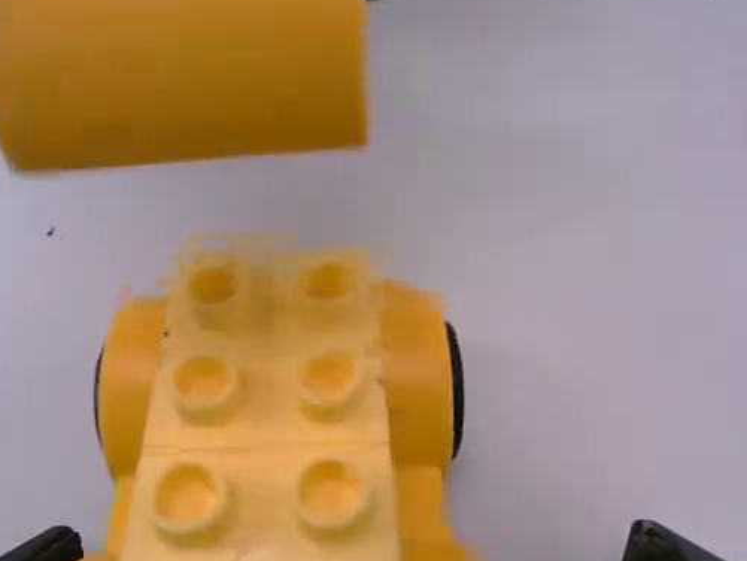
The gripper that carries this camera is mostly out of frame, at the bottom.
Relative to the camera, the yellow block at (99, 70) sits at a depth of 0.048 metres.
To bring the jaws onto the yellow block at (99, 70) vertically in the wrist view, the gripper should travel 0.072 metres up.
In the photo, the yellow block at (99, 70) is found to the left of the gripper.
